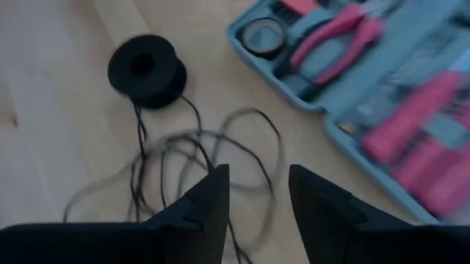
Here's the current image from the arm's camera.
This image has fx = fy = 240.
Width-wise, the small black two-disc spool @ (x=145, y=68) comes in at 6.2 centimetres.
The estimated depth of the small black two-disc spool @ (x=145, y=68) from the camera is 22.7 centimetres.
